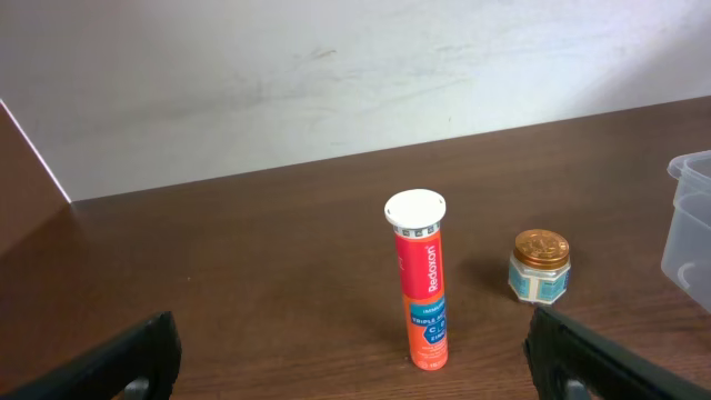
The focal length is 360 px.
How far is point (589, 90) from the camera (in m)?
0.585
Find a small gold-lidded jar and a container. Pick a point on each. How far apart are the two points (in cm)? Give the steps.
Small gold-lidded jar: at (539, 262), depth ≈ 27.2 cm
Container: at (416, 207), depth ≈ 20.0 cm
Gap across the image ≈ 11.4 cm
Depth gap = 27.2 - 20.0 = 7.2 cm
Straight-line distance = √(gap across the image² + depth gap²) = √(11.4² + 7.2²) = 13.5 cm
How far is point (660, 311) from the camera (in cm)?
26.9
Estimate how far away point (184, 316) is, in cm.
35.6
